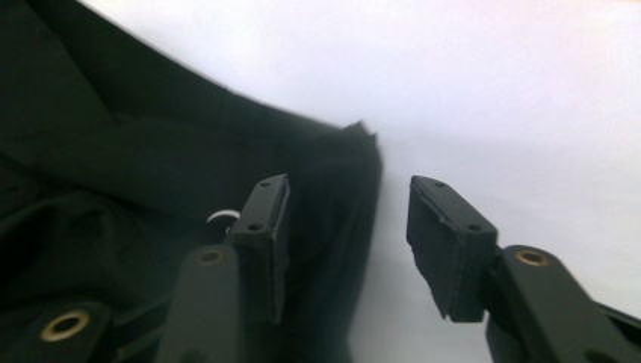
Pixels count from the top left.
the cloth at [151, 182] camera distance: 17 cm
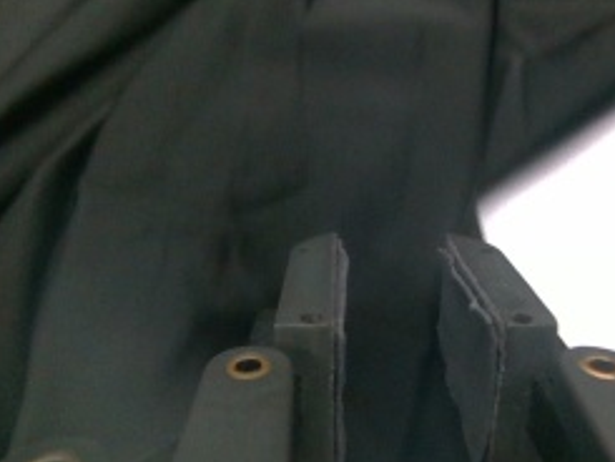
the black cloth at [192, 134] camera distance: 14 cm
